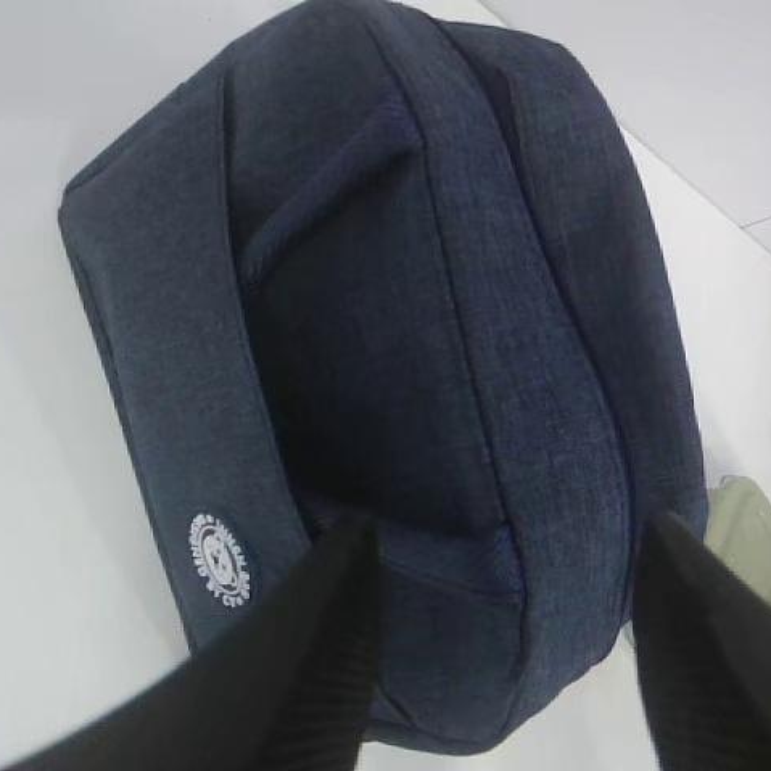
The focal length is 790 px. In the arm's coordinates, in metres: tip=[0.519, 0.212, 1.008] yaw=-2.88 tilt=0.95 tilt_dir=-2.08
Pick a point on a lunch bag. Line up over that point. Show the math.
Lunch bag: at (412, 354)
Spot straight below the gripper: (35, 563)
Offset right in the image ≈ 0.033 m
Offset up in the image ≈ 0.052 m
Image right, in the arm's axes = (cos(yaw), sin(yaw)) = (cos(-2.88), sin(-2.88)) = (-0.966, -0.259)
Image up, in the arm's axes = (-sin(yaw), cos(yaw)) = (0.259, -0.966)
Move = offset right · image right + offset up · image up = 0.033 · (-0.966, -0.259) + 0.052 · (0.259, -0.966) = (-0.018, -0.059) m
Goal = tip + move = (0.519, 0.212) + (-0.018, -0.059) = (0.501, 0.153) m
Distance to move = √((-0.018)² + (-0.059)²) = 0.062 m
Lined up before moving (within 0.02 m)? 0.062 ≥ 0.02, so no
